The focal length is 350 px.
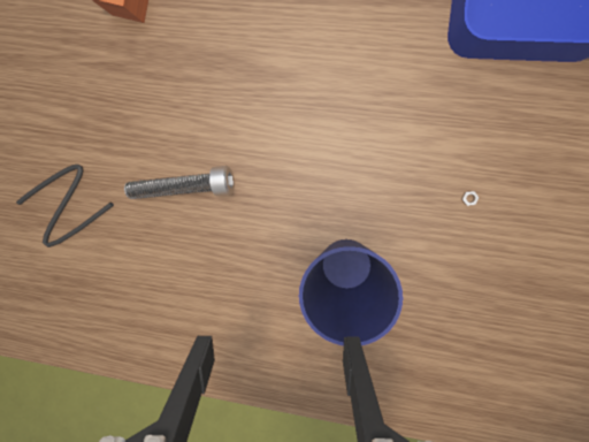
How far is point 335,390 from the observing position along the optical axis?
15.36 inches

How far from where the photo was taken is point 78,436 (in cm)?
123.9

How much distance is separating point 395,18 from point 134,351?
18.28 inches

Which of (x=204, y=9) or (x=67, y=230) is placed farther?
(x=67, y=230)

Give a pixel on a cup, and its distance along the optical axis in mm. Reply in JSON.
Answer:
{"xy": [350, 294], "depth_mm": 356}

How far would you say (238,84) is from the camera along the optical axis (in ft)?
1.197

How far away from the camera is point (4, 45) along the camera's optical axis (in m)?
0.392

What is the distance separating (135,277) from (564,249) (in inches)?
18.06

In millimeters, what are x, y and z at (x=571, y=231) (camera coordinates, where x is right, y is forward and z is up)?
(272, 342, -11)

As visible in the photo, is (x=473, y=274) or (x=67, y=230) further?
(x=67, y=230)

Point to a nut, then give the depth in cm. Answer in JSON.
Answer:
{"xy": [474, 198], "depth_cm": 34.5}

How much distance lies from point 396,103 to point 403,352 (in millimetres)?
263

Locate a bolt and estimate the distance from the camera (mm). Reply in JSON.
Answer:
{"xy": [184, 184], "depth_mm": 361}

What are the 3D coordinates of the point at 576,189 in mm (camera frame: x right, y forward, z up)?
(274, 337, 31)

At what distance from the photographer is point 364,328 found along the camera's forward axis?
287mm

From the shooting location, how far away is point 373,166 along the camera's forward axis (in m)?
0.358

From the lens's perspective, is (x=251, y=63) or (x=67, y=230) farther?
(x=67, y=230)

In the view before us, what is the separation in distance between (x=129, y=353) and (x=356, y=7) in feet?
1.502

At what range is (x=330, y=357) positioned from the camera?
386mm

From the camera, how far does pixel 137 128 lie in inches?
15.12
